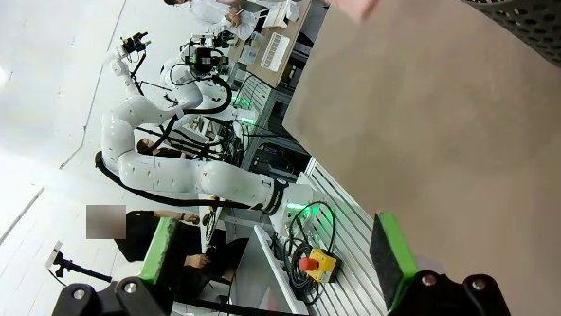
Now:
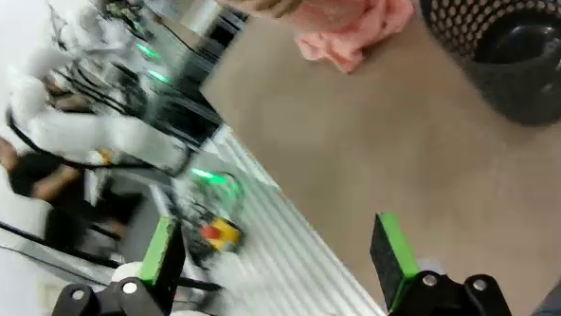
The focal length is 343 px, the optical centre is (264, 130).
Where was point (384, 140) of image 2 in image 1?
[454, 133]
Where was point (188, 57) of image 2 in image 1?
[272, 96]
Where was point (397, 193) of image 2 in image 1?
[475, 187]
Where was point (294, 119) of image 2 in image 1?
[367, 132]
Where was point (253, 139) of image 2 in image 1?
[333, 162]
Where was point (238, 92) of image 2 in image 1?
[314, 119]
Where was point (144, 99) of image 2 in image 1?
[240, 145]
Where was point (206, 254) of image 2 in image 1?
[309, 288]
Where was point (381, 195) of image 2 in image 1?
[459, 193]
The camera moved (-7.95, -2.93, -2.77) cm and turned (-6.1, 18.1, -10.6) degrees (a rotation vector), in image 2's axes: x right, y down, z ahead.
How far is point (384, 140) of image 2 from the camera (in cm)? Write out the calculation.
Match in image 1: (454, 133)
Lens distortion: too large to triangulate
Estimated depth ~ 59.9 cm
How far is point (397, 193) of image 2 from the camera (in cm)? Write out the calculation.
Match in image 1: (475, 187)
Lens distortion: too large to triangulate
Estimated depth ~ 53.6 cm
